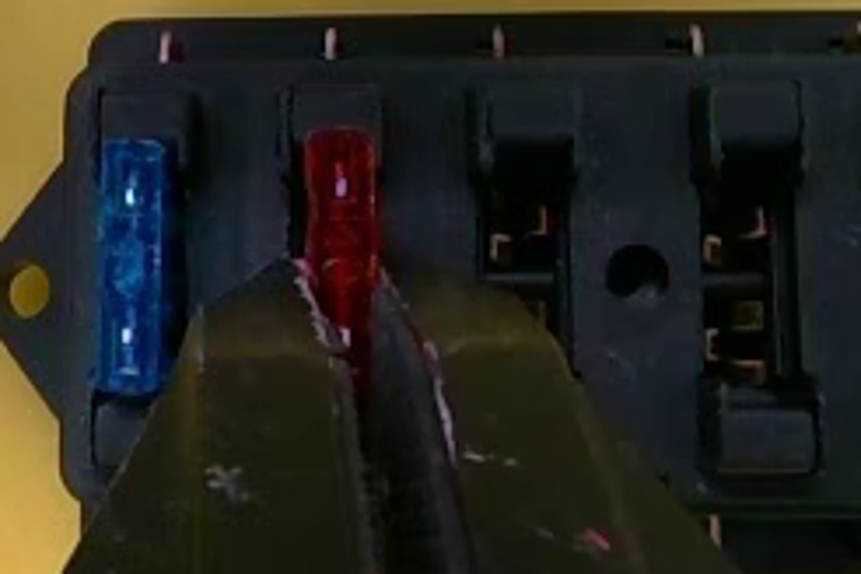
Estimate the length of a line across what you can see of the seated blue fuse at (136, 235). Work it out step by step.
Physical size: about 2.1 cm
Edge pixels: (131, 400), (140, 141)
Apparent size = sqrt((140 - 131)^2 + (400 - 141)^2) = 259 px
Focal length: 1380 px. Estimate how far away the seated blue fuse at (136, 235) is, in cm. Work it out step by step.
Depth = focal length * physical size / apparent size = 1380 * 2.1 / 259 = 11.2 cm
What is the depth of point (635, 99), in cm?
10.9
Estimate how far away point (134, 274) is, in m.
0.11
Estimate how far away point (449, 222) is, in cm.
11.1
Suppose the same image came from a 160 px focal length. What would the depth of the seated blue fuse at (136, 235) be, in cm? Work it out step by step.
Depth = focal length * physical size / apparent size = 160 * 2.1 / 259 = 1.3 cm
